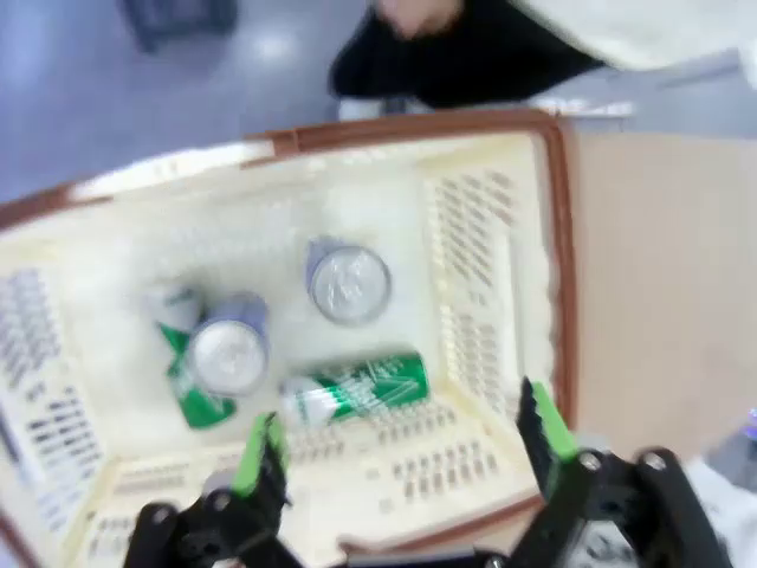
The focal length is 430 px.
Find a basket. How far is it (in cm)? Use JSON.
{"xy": [455, 195], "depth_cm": 32.8}
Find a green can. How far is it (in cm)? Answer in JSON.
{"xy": [343, 391], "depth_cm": 36.6}
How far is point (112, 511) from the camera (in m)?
0.285
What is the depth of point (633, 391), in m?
0.528
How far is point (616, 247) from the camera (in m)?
0.470
